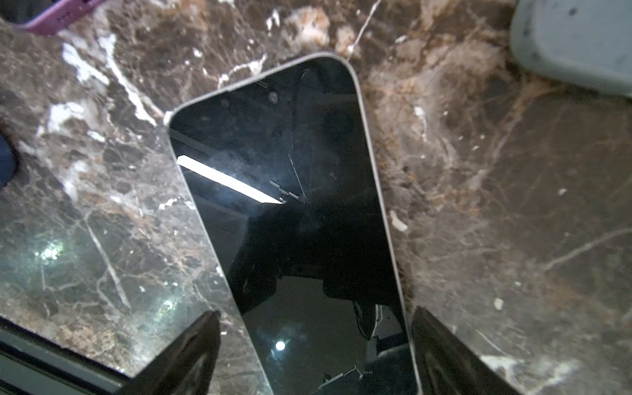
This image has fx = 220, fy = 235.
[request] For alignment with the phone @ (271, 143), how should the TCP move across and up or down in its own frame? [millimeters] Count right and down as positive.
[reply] (-16, -66)
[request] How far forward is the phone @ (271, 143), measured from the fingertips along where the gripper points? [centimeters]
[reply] 2.4
